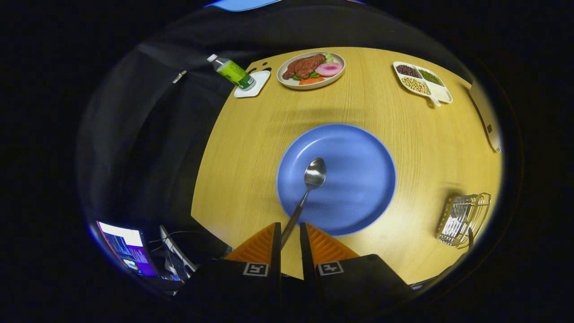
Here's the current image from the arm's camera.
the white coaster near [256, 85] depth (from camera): 431 mm
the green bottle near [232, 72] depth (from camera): 343 mm
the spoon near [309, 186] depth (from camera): 257 mm
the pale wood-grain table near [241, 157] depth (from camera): 365 mm
